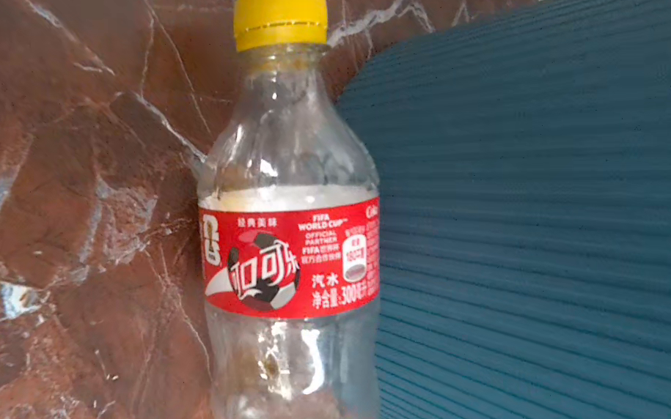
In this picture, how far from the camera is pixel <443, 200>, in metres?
Looks like 0.19 m.
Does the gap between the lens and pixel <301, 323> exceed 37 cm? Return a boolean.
False
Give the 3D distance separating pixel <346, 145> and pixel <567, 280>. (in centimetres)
7 cm or so.
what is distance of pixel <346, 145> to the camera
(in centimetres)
The depth is 16 cm.
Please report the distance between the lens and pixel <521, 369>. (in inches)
About 7 in.
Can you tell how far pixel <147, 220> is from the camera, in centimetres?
Somewhere near 16 cm.
